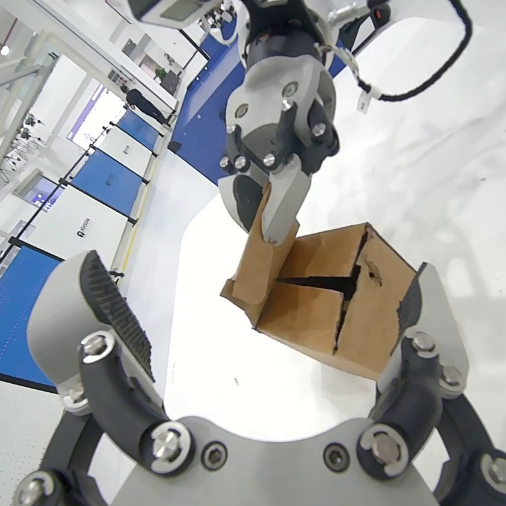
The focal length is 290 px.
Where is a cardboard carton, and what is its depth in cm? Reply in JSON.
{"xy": [328, 294], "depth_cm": 17.3}
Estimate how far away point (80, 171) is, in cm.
417.0
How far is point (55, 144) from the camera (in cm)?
570.4
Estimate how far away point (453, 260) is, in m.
0.22
